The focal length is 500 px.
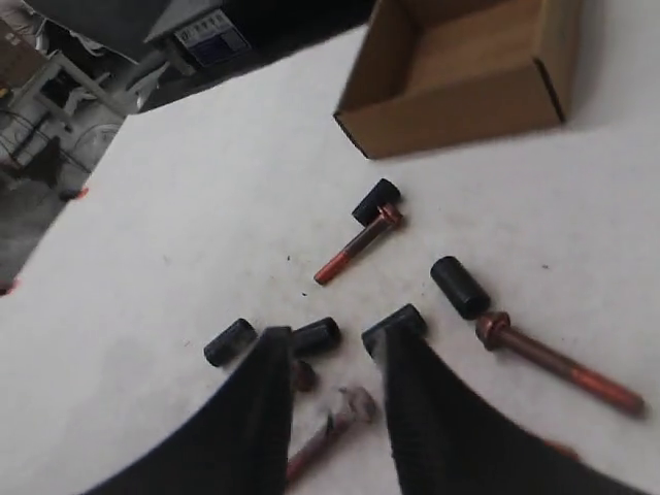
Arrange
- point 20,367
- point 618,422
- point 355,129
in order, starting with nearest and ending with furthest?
point 618,422 < point 355,129 < point 20,367

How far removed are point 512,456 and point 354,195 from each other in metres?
0.303

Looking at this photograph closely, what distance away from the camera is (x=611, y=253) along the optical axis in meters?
0.253

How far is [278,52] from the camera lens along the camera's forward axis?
1.962ft

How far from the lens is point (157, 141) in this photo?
59.4 centimetres

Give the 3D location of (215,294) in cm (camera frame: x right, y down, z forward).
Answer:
(-8.9, 5.2, 37.9)

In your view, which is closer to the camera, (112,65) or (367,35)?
(367,35)

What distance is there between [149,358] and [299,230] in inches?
5.67

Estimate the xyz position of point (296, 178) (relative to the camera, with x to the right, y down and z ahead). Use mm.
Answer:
(-31, -39, 416)

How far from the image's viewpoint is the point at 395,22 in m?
0.423

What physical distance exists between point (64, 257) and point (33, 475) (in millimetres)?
235

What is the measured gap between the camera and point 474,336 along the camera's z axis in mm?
262

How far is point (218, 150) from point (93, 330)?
20.3 cm

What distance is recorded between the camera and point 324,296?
1.072 ft

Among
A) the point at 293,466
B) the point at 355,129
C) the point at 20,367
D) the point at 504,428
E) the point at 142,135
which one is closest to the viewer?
the point at 504,428

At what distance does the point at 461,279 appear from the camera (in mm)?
261

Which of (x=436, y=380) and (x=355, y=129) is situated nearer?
(x=436, y=380)

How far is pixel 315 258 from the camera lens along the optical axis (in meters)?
0.351

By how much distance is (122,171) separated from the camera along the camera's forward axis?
589 millimetres

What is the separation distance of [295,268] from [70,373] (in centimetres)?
20.8

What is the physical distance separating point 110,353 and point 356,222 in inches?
8.64

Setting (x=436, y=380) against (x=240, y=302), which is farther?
(x=240, y=302)

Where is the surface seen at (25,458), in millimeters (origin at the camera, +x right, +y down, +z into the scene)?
(-225, 170, 370)
